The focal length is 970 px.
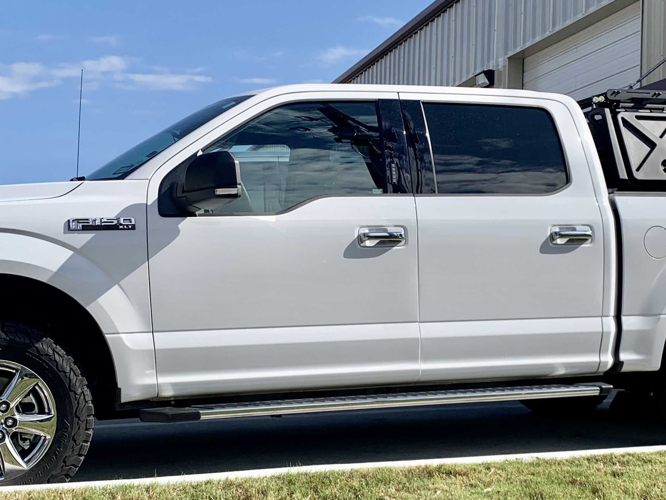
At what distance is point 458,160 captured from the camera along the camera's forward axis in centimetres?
563

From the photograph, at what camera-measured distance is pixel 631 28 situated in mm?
13250

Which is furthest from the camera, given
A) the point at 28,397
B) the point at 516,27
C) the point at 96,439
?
the point at 516,27

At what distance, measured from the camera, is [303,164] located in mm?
5368

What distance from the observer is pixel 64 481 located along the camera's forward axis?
4.91 m

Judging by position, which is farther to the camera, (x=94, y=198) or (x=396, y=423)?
(x=396, y=423)

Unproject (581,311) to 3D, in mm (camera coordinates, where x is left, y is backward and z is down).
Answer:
(-1476, -5709, 365)

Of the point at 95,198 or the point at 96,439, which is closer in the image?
the point at 95,198

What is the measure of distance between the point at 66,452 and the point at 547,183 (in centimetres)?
310

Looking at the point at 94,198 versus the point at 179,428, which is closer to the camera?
the point at 94,198

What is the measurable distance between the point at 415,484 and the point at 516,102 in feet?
8.12

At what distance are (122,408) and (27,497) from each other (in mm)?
774

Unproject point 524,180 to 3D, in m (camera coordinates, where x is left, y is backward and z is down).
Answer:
(-1.14, -5.75, -0.41)

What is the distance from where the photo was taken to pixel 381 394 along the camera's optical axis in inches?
215

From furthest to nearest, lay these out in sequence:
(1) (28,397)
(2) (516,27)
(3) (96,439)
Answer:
(2) (516,27) > (3) (96,439) > (1) (28,397)

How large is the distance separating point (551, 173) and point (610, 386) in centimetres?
135

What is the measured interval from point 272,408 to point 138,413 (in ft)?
2.39

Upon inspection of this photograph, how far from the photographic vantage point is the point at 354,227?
528cm

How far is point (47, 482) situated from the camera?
488 centimetres

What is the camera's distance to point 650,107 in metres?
6.32

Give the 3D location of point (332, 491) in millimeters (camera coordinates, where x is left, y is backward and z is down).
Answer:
(1, -4636, 1157)

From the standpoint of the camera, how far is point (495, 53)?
17139mm

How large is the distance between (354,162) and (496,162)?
88 centimetres
